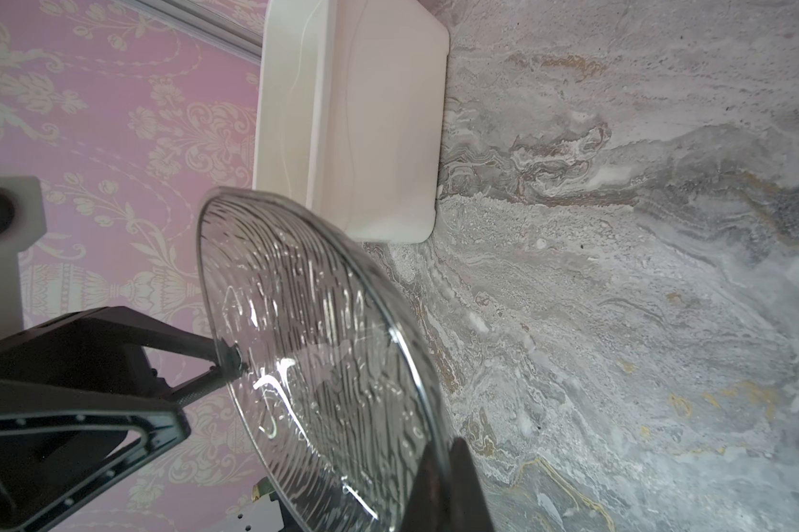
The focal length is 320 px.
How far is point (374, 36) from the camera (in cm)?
34.6
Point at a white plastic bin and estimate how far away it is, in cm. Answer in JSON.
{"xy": [352, 51], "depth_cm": 32.8}
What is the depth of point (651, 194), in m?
0.256
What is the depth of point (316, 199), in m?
0.309
